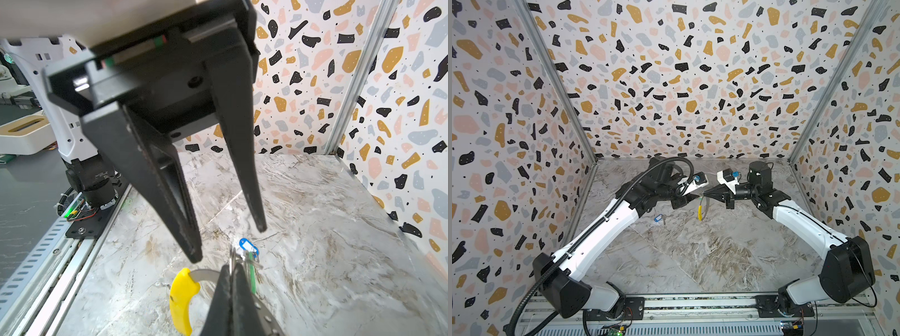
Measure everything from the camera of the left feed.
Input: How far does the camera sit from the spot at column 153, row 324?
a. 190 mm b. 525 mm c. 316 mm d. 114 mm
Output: c. 316 mm
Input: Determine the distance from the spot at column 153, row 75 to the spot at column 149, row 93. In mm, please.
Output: 8 mm
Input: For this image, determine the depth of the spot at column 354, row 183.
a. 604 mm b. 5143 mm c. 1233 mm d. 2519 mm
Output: a. 604 mm
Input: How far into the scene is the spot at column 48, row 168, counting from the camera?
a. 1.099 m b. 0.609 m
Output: b. 0.609 m
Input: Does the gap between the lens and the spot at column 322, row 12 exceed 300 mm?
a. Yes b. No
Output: a. Yes
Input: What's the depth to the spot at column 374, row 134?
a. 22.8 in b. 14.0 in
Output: a. 22.8 in
